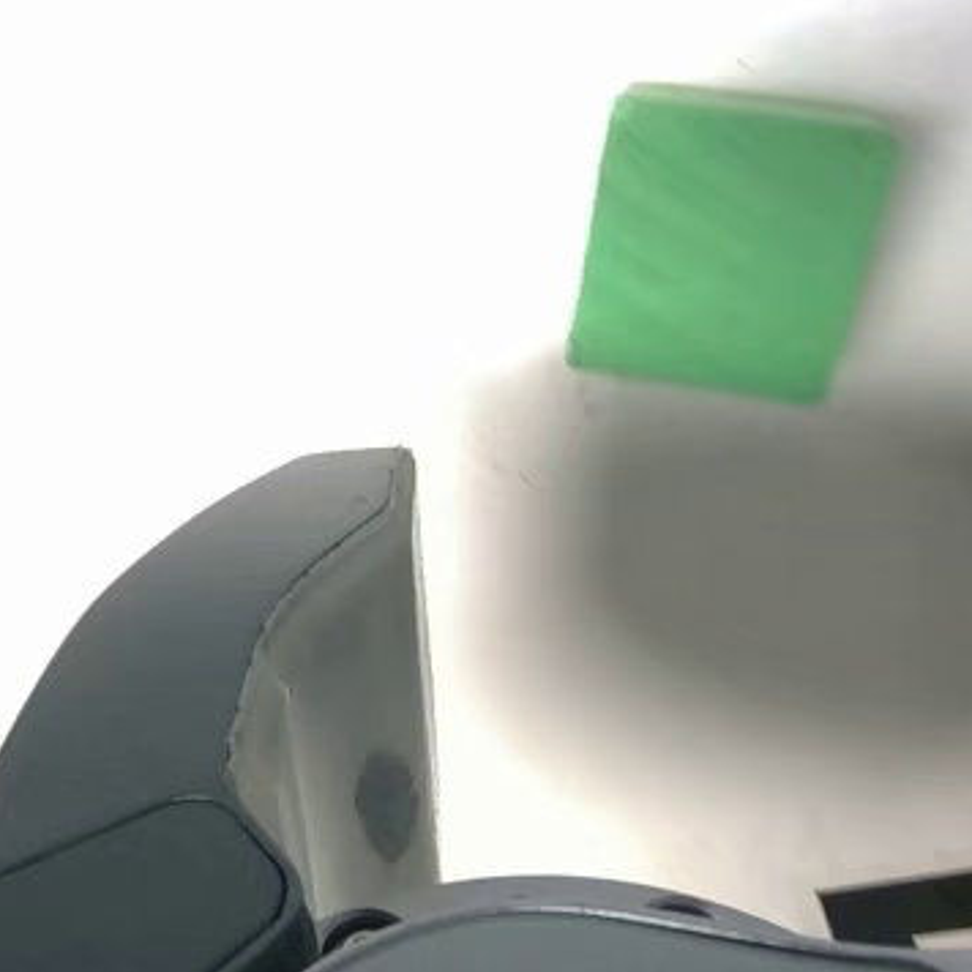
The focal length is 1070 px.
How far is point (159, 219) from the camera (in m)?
0.213
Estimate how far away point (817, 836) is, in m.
0.245
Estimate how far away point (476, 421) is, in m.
0.217
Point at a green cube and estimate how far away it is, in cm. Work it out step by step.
Location: (741, 203)
Edge pixels: (709, 385), (760, 100)
Apparent size = √((760 − 709)² + (385 − 100)²) = 290 px
Real size ≈ 4.8 cm
Distance = focal length × real size / apparent size = 1070 × 4.8 / 290 = 17.7 cm
